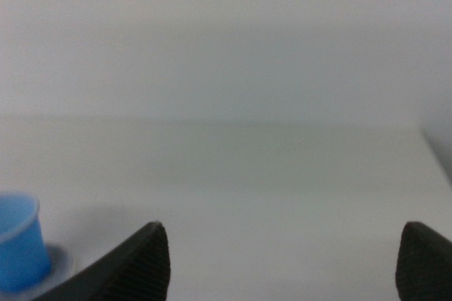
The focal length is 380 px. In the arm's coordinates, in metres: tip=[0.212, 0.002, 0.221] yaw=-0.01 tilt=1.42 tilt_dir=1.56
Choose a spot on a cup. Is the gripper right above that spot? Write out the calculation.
Cup: pixel (18, 243)
Where the gripper would land: below the picture
Gap right in the picture ≈ -0.217 m
Gap up in the picture ≈ 0.156 m
Picture right, in the arm's axes = (cos(yaw), sin(yaw)) = (cos(-0.01), sin(-0.01)) = (1.000, -0.010)
Picture up, in the arm's axes = (-sin(yaw), cos(yaw)) = (0.010, 1.000)
Move = gap right × picture right + gap up × picture up = -0.217 × (1.000, -0.010) + 0.156 × (0.010, 1.000) = (-0.215, 0.158) m
Goal = tip + move = (0.212, 0.002) + (-0.215, 0.158) = (-0.003, 0.160) m
Length of the move = √((-0.215)² + 0.158²) = 0.267 m
Lined up (within 0.02 m)? 0.267 ≥ 0.02, so no
